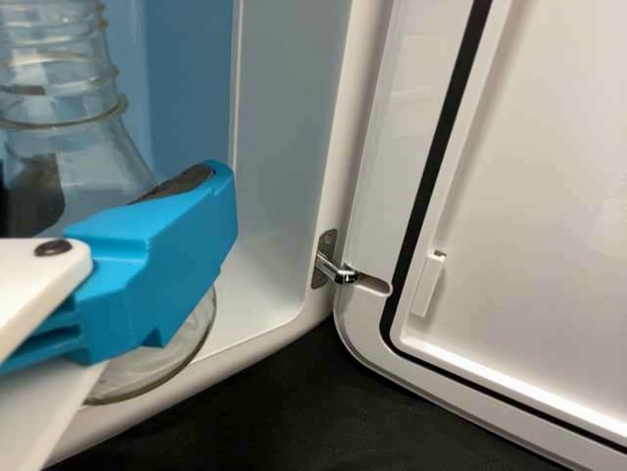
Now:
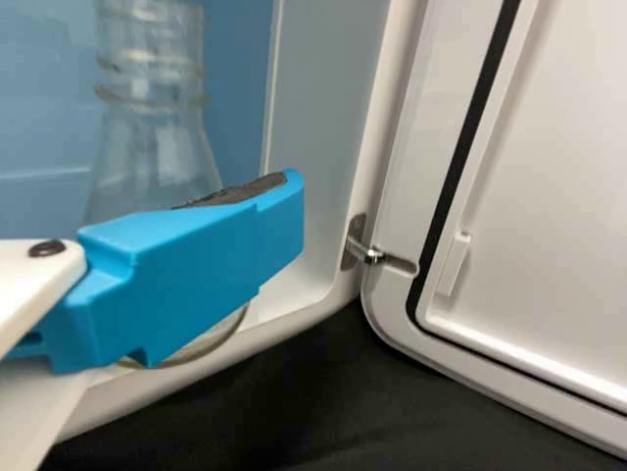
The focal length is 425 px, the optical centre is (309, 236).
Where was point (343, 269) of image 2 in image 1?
[314, 287]
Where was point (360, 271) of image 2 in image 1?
[331, 290]
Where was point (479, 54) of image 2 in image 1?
[449, 56]
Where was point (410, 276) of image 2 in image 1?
[384, 295]
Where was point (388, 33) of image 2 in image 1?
[349, 34]
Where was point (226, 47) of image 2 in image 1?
[189, 47]
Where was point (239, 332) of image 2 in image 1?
[197, 361]
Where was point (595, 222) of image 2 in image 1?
[579, 240]
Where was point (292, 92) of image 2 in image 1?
[255, 97]
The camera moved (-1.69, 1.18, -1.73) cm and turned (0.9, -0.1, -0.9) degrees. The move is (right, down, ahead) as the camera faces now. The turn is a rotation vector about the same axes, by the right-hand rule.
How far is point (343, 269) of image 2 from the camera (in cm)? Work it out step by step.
Match in image 1: (314, 287)
Lens distortion: small
With the camera's turn undone = (314, 287) rotated by (-0.9, 0.1, 0.9) degrees = (314, 294)
Disparity in x = 314 − 343 = -29 px
Pixels from centre = 314 − 309 = 5 px
Depth = (focal length × move right − pixels from centre × move ahead) / disparity = (425 × (-1.69) − 5 × (-1.73)) / (-29) = (-718.25 − (-8.65)) / (-29) = -709.6 / (-29) = 24.5 cm
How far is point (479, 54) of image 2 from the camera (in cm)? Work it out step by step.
Match in image 1: (449, 56)
Lens distortion: small
With the camera's turn undone = (449, 56) rotated by (-0.9, 0.1, 0.9) degrees = (452, 66)
Disparity in x = 452 − 479 = -27 px
Pixels from centre = 452 − 309 = 143 px
Depth = (focal length × move right − pixels from centre × move ahead) / disparity = (425 × (-1.69) − 143 × (-1.73)) / (-27) = (-718.25 − (-247.39)) / (-27) = -470.86 / (-27) = 17.4 cm
